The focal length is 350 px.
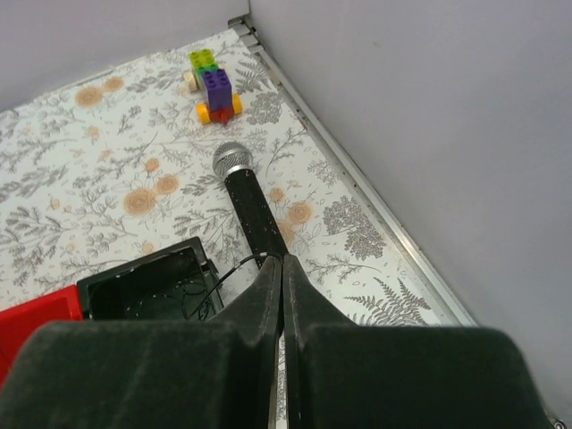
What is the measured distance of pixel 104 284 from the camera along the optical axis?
1.094 ft

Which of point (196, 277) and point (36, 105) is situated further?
point (36, 105)

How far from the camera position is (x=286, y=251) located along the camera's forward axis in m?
0.392

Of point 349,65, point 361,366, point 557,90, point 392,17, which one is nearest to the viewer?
point 361,366

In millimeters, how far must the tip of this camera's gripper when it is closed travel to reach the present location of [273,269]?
27

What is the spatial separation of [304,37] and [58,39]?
1.123ft

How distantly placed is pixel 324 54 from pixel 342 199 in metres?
0.189

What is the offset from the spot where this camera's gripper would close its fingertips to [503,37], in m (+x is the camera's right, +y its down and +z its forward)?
(0.151, -0.144, 0.089)

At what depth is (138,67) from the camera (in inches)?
21.34

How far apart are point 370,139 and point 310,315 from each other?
1.308 feet

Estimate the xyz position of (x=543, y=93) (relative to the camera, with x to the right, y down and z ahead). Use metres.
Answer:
(0.173, -0.084, 0.233)

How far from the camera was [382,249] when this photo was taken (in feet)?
1.402

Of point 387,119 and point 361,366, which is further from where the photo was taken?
point 387,119

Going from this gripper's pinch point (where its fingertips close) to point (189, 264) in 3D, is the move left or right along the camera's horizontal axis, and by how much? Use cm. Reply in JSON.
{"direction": "left", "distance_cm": 10.1}

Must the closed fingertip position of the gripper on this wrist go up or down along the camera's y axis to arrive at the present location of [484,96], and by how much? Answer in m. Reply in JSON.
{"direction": "up", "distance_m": 0.115}

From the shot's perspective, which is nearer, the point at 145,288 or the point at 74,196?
the point at 145,288

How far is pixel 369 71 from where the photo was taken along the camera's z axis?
38.6 centimetres

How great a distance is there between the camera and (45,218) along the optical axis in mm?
435

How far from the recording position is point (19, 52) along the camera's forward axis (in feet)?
1.551

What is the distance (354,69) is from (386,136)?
0.086 m

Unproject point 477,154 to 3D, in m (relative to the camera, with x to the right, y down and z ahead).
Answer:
(0.169, -0.057, 0.307)

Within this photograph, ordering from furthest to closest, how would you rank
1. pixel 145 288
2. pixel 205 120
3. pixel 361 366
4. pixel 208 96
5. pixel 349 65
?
pixel 205 120
pixel 208 96
pixel 349 65
pixel 145 288
pixel 361 366

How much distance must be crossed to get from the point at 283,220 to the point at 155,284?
0.545 feet

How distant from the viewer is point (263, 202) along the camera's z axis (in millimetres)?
409

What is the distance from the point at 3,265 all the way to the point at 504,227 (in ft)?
1.784

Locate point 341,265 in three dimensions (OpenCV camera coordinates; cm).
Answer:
(6.6, 5.6, 41.7)

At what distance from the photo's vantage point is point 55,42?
19.12 inches
